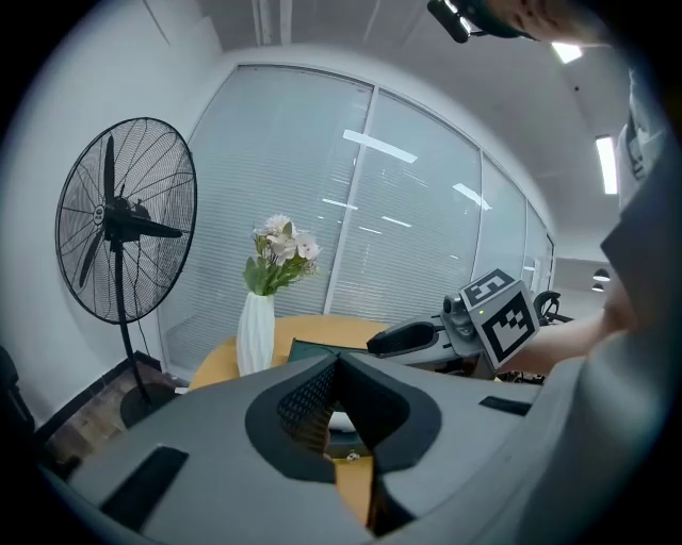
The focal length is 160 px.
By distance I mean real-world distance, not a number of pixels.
Query: How much distance lies between pixel (406, 285) and pixel (233, 269), point to point? Roughly is fine. Reply in plain English.
Result: I get 101cm.
Query: What's the z-distance of pixel (234, 220) from the camera? Roughly is fine. Reply in plain English.
Result: Estimated at 74cm.
Query: Figure out whether pixel (233, 269) or pixel (282, 283) is nearer the camera. Reply in plain English.
Result: That's pixel (282, 283).
Query: Tell me: pixel (406, 285) or pixel (355, 178), which is nearer the camera? Reply in plain English.
Result: Pixel (355, 178) is in front.
Query: Does the gap between the lens and pixel (293, 273) exceed 20cm?
Result: yes
